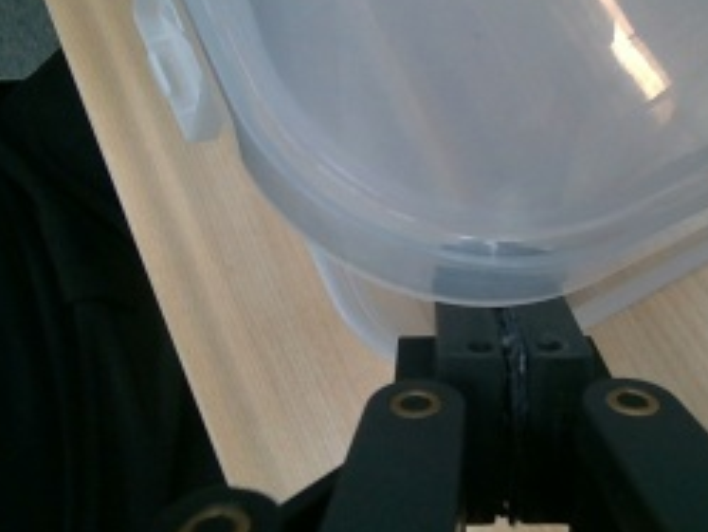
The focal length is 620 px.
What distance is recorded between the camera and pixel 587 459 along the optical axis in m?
0.066

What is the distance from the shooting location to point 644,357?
0.218 meters

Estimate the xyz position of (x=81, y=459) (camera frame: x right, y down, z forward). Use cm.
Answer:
(-12.4, 8.9, 30.3)

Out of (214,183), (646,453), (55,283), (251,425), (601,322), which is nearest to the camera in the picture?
(646,453)

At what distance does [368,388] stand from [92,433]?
14.6 cm

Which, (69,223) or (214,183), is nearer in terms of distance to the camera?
(214,183)

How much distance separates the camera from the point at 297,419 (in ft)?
0.826

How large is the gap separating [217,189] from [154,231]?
0.112 ft

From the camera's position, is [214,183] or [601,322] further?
[214,183]

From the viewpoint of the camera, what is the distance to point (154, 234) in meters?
0.290

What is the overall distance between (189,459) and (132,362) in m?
0.056

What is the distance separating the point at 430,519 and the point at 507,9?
0.196 metres

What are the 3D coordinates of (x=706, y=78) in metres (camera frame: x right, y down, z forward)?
(0.120, -0.064, 0.195)

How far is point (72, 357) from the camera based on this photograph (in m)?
0.315

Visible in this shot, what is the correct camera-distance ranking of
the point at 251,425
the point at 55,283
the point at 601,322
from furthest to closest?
the point at 55,283 → the point at 251,425 → the point at 601,322

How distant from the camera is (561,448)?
7.7cm

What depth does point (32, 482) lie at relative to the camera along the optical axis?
0.284 metres

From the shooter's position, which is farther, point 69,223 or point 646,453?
point 69,223

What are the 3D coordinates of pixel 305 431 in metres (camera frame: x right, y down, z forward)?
(-0.018, 0.065, 0.250)

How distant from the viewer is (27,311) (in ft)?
1.024

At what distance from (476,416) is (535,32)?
169mm

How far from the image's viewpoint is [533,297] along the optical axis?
98mm
